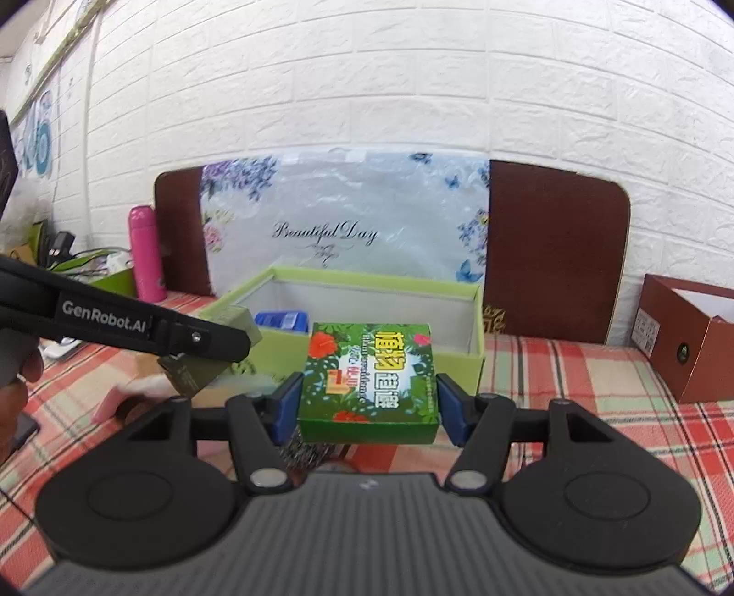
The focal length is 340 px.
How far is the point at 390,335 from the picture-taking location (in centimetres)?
14.8

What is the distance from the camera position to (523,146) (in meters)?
0.398

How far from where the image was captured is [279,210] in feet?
1.671

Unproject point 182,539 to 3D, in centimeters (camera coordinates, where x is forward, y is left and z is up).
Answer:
(3.6, 2.8, -3.7)

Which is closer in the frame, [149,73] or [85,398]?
[85,398]

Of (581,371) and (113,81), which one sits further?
(113,81)

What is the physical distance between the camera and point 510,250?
1.409 feet

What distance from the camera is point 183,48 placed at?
47.9 centimetres

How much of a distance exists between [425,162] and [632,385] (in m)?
0.392

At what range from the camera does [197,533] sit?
0.039m

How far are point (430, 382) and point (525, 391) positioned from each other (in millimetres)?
263

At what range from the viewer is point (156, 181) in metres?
0.586

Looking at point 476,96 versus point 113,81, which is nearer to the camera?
point 476,96

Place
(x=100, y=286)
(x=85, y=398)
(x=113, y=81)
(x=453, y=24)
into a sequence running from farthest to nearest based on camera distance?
1. (x=113, y=81)
2. (x=100, y=286)
3. (x=453, y=24)
4. (x=85, y=398)

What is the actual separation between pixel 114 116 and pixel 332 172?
25.79 inches

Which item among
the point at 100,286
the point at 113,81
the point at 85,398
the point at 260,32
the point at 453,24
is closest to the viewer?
the point at 85,398

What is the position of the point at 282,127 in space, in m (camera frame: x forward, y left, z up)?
(0.488, 0.137, 0.275)

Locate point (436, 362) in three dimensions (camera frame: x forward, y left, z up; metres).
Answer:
(0.260, -0.053, -0.050)

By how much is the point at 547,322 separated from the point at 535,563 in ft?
1.543

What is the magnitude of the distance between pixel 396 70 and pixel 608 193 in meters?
0.343

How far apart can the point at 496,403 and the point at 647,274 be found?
468 mm

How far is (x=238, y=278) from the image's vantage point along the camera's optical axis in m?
0.578

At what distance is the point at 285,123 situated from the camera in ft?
1.592
